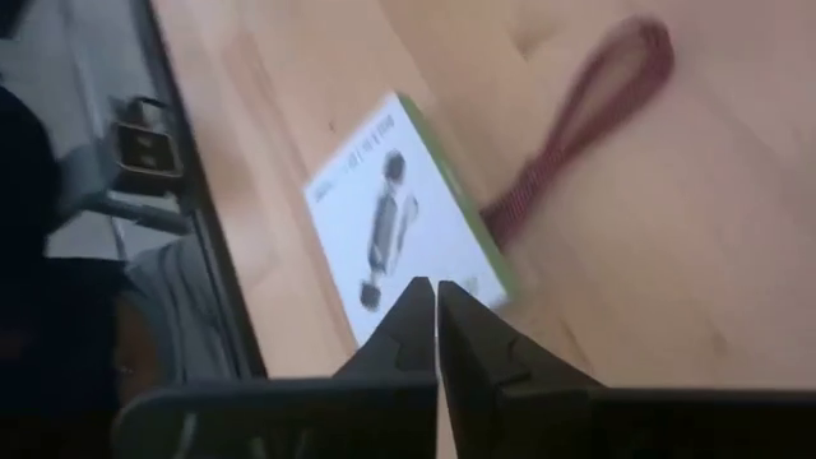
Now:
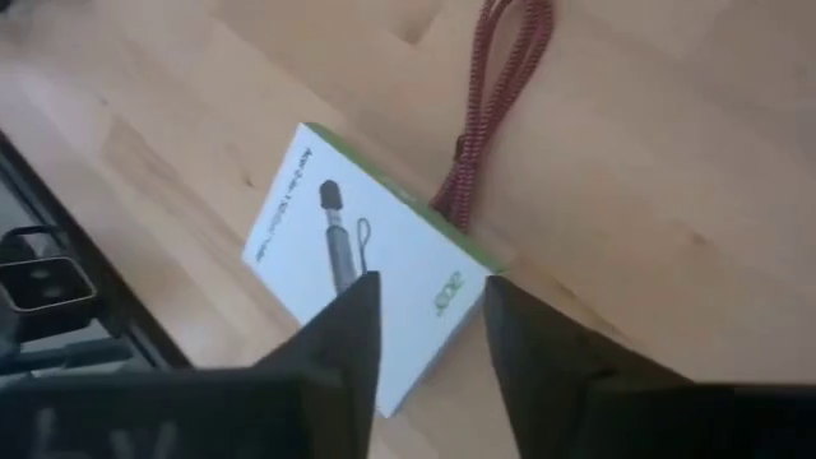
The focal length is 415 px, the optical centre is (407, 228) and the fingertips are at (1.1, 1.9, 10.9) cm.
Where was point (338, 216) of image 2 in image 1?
[394, 189]
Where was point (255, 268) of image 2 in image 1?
[311, 204]
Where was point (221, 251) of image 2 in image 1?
[288, 177]
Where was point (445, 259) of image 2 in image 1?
[470, 261]
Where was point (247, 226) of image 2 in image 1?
[317, 165]
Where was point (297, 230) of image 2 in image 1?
[356, 187]
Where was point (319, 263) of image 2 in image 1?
[363, 223]
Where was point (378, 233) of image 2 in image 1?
[422, 218]
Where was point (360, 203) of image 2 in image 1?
[417, 185]
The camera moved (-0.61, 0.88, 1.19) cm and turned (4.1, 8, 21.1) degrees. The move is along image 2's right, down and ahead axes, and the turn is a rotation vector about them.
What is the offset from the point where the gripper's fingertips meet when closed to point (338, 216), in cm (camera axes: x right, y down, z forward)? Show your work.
In image 1: (394, 189)
Lens distortion: small
Corrected for the turn = (394, 189) rotated by (-4.1, -8, -21.1) degrees = (329, 236)
Parallax in y = 236 − 216 = 20 px
Pixels from centre = 236 − 228 = 8 px
Depth = (focal length × move down − pixels from centre × move ahead) ÷ parallax = (415 × 0.88 − 8 × 1.19) ÷ 20 = (365.2 − 9.52) ÷ 20 = 355.68 ÷ 20 = 17.8 cm
Right of the camera = (x − centre x) × depth ÷ focal length = (338 − 407) × 17.8 ÷ 415 = -3.0 cm
Down from the camera = (y − centre y) × depth ÷ focal length = (216 − 228) × 17.8 ÷ 415 = -0.5 cm
Offset = (right, down, depth) − fingertips = (-3.0, -0.5, 17.8) − (1.1, 1.9, 10.9) = (-4.1, -2.4, 6.9) cm
If I closed now, would that point be between the fingertips? no
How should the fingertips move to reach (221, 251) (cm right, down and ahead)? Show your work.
In image 1: (288, 177)
Lens distortion: small
Corrected for the turn = (288, 177) rotated by (-4.1, -8, -21.1) degrees = (218, 264)
Parallax in y = 264 − 251 = 13 px
Pixels from centre = 264 − 228 = 36 px
Depth = (focal length × move down − pixels from centre × move ahead) ÷ parallax = (415 × 0.88 − 36 × 1.19) ÷ 13 = (365.2 − 42.84) ÷ 13 = 322.36 ÷ 13 = 24.8 cm
Right of the camera = (x − centre x) × depth ÷ focal length = (221 − 407) × 24.8 ÷ 415 = -11.1 cm
Down from the camera = (y − centre y) × depth ÷ focal length = (251 − 228) × 24.8 ÷ 415 = 1.4 cm
Offset = (right, down, depth) − fingertips = (-11.1, 1.4, 24.8) − (1.1, 1.9, 10.9) = (-12.2, -0.5, 13.9) cm
If I closed now, would that point be between the fingertips? no
